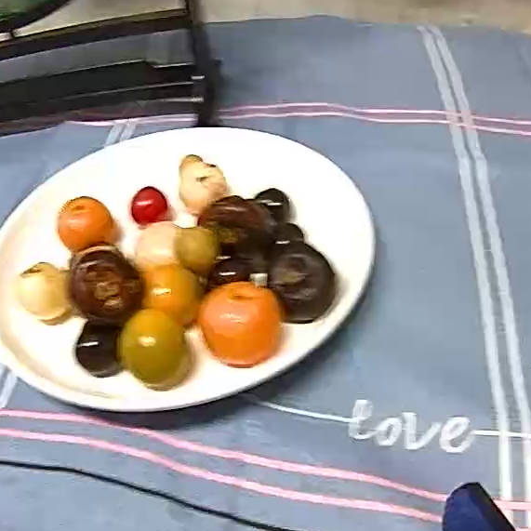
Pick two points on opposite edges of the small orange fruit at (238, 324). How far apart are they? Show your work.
True span ≈ 4.3 cm
Edge pixels: (202, 334), (281, 313)
Span in pixels = √((281 − 202)² + (334 − 313)²) = 82 px
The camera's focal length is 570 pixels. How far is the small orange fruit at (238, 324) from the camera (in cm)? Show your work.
Distance = focal length × true span ÷ span in pixels = 570 × 4.3 ÷ 82 = 29.9 cm
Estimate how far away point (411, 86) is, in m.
0.465
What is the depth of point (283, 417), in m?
0.307
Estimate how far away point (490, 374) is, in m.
0.294
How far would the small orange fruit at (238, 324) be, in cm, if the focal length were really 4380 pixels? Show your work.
Distance = focal length × true span ÷ span in pixels = 4380 × 4.3 ÷ 82 = 229.7 cm
